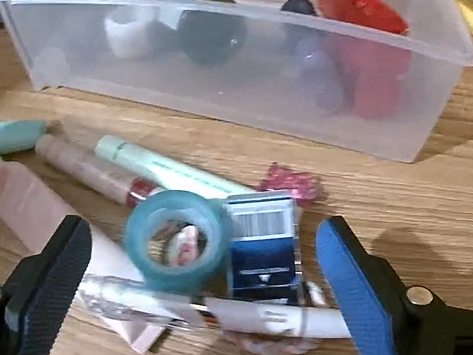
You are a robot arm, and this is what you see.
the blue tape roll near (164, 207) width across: 4.1 cm.
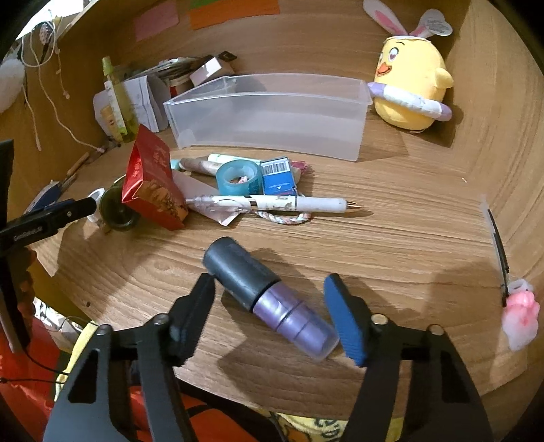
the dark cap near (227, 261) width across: 2.3 cm.
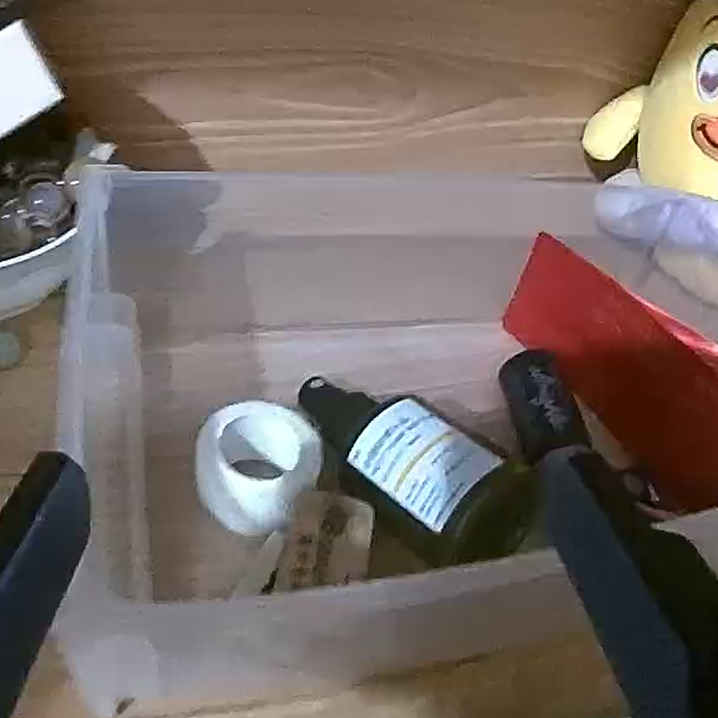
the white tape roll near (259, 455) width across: 3.7 cm.
